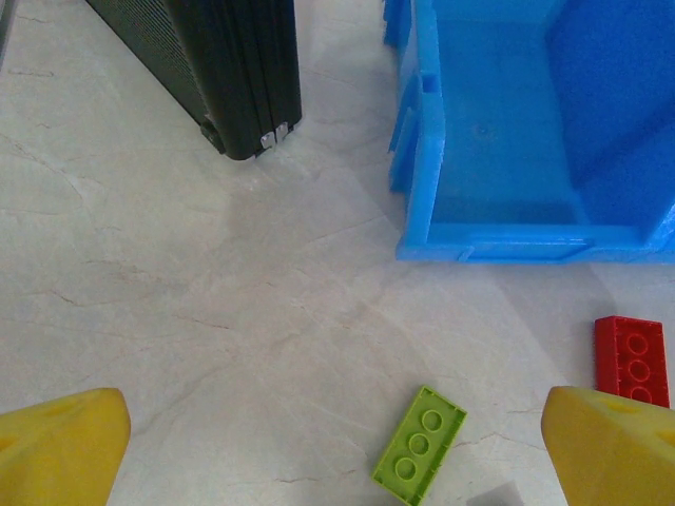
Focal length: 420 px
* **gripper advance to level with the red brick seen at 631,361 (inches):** 5.2
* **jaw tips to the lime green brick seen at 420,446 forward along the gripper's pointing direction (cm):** 10.7
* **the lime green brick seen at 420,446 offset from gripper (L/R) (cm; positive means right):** 5.4
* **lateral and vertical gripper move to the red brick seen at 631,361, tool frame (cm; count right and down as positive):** (18.6, 9.9)
